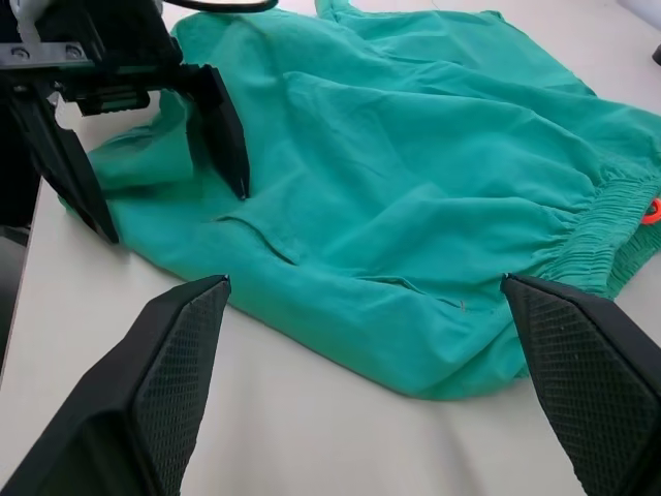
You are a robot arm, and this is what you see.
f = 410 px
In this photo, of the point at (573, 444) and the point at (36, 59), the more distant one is the point at (36, 59).
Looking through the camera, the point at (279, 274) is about 0.187 m away.
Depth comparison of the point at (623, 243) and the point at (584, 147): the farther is the point at (584, 147).
